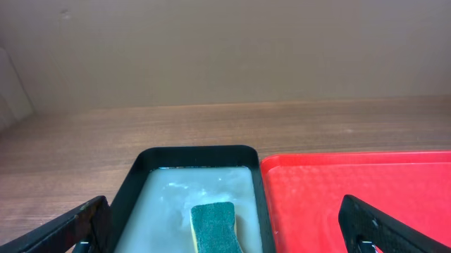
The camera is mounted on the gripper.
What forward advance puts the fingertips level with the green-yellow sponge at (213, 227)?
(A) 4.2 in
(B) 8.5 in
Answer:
(A) 4.2 in
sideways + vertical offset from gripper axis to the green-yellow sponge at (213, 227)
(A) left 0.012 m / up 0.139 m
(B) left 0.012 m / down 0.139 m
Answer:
(B) left 0.012 m / down 0.139 m
